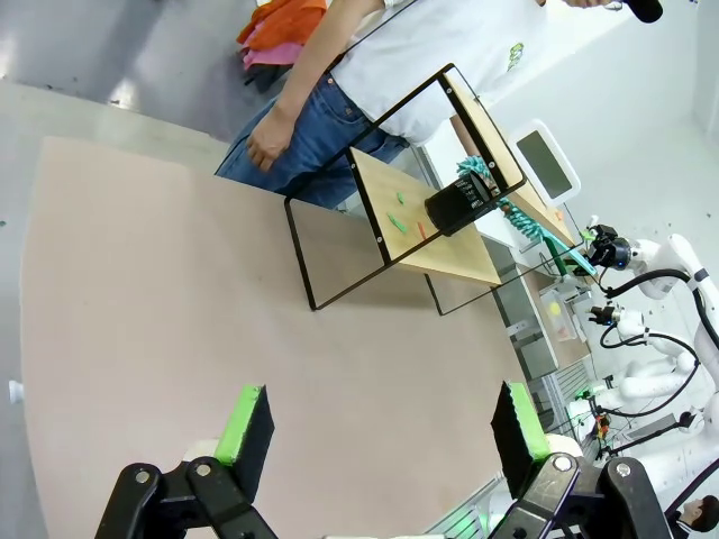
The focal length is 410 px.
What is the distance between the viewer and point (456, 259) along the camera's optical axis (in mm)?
692

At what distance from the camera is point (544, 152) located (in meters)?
0.557

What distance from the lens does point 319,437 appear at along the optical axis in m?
0.511

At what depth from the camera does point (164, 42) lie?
2.055m

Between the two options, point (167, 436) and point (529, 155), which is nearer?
point (167, 436)

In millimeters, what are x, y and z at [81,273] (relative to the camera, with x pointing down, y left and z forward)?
(-2, 300, 368)

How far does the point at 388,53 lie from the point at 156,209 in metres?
0.491

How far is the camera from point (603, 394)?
71.70 inches

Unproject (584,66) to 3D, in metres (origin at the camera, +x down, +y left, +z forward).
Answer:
(-1.284, -1.385, 2.003)

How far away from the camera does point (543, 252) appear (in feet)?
7.631

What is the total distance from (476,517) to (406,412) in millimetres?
485

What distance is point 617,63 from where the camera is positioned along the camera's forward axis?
199.6cm

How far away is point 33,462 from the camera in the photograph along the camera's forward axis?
247mm

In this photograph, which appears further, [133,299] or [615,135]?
[615,135]

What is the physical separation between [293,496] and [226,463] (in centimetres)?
40.4

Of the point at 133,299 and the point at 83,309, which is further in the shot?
the point at 133,299

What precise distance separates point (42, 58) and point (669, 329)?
4.557 meters
